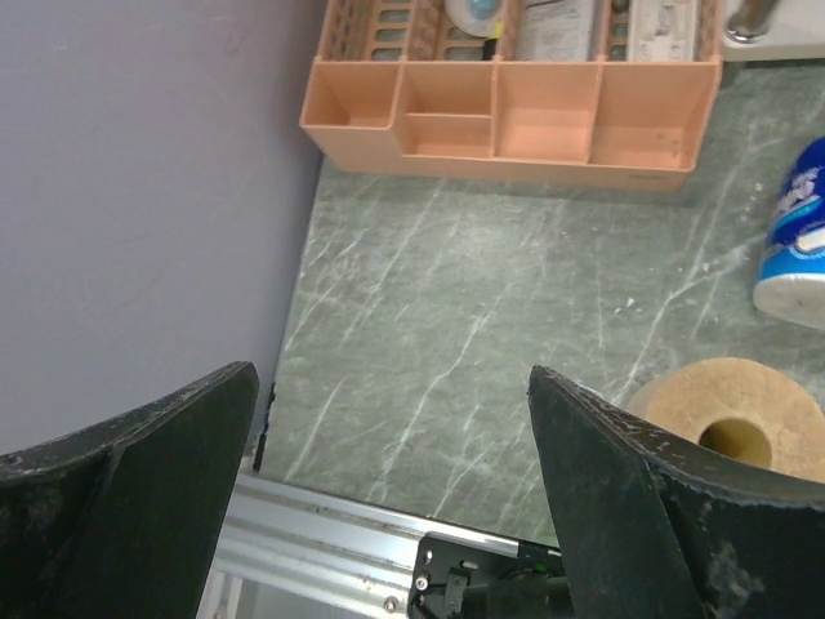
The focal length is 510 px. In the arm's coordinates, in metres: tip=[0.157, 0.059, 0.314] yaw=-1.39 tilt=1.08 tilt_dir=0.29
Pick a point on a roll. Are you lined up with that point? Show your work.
Roll: pixel (735, 406)
Where the gripper would land if it went straight down: (491, 403)
Error right in the image ~ 0.155 m
Error up in the image ~ -0.005 m
Image right, in the arm's axes = (cos(yaw), sin(yaw)) = (cos(-1.39), sin(-1.39)) = (0.180, -0.984)
Image up, in the arm's axes = (-sin(yaw), cos(yaw)) = (0.984, 0.180)
Move = error right * image right + error up * image up = 0.155 * (0.180, -0.984) + (-0.005) * (0.984, 0.180) = (0.023, -0.153) m
Target = tip + move = (0.157, 0.059) + (0.023, -0.153) = (0.180, -0.094) m
Length of the move = sqrt(0.023**2 + (-0.153)**2) = 0.155 m
Lined up (within 0.02 m)? 0.155 >= 0.02, so no
